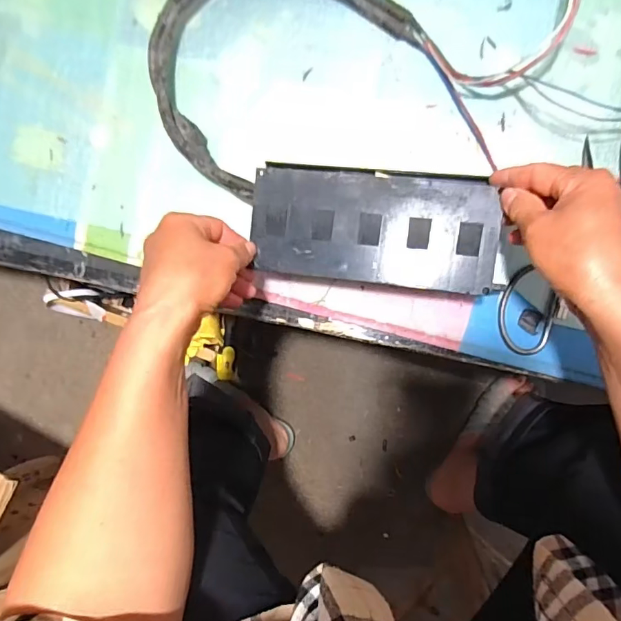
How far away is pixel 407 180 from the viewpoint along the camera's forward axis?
15.18 inches

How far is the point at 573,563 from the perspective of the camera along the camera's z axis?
12.37 inches

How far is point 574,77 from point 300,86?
0.24 metres

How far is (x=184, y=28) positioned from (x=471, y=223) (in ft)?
1.10

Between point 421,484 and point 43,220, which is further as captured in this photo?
point 421,484

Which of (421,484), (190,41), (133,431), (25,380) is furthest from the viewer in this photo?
(25,380)

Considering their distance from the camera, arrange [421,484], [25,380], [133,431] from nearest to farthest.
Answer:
[133,431], [421,484], [25,380]

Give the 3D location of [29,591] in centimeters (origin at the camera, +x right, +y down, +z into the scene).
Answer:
(-15.7, 15.8, 26.0)

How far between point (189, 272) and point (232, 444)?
0.796 feet

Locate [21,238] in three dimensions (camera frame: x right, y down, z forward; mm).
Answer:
(-314, -76, 536)

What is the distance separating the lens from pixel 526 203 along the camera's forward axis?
0.34m

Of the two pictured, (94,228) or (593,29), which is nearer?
(593,29)

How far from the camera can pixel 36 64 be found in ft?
1.69

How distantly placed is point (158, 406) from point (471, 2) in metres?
0.43

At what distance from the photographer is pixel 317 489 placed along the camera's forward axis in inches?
30.00

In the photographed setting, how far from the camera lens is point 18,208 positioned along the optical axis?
1.738 feet

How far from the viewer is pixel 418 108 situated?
1.468ft

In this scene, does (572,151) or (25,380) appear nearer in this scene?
(572,151)

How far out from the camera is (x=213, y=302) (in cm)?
33.6

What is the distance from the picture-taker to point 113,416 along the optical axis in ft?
0.97

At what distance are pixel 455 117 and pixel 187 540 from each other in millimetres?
413

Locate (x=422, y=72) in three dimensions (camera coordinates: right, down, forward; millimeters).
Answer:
(103, -215, 444)

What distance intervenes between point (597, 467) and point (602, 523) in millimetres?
42
